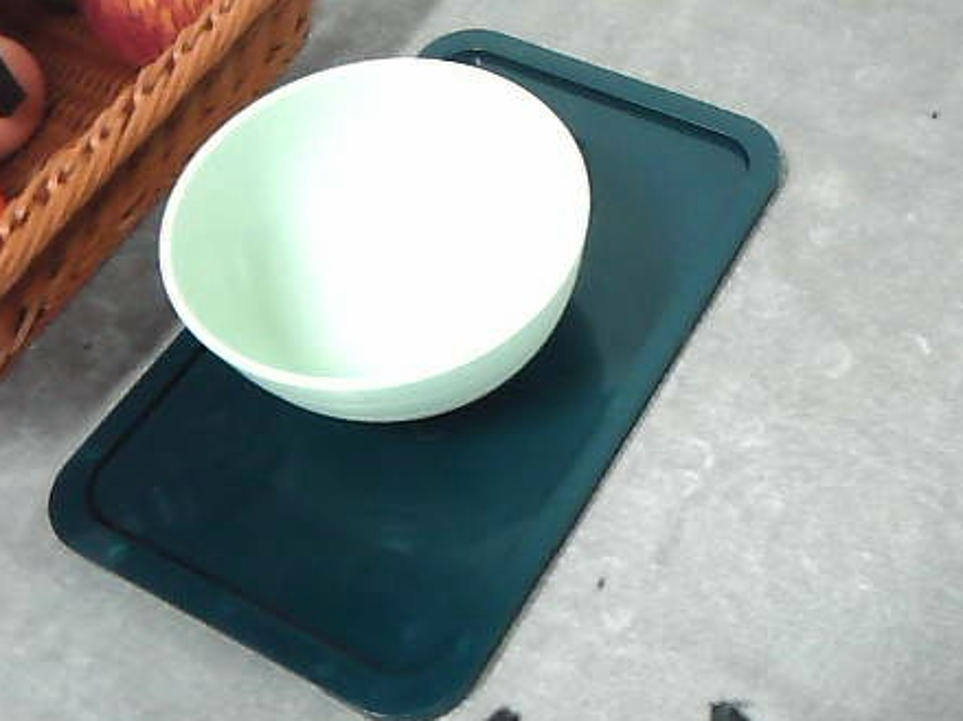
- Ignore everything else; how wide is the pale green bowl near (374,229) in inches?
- roughly 5.1 inches
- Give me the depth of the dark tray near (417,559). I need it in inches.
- Somewhere near 12.7 inches.
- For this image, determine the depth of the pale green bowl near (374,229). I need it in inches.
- It's about 14.1 inches away.
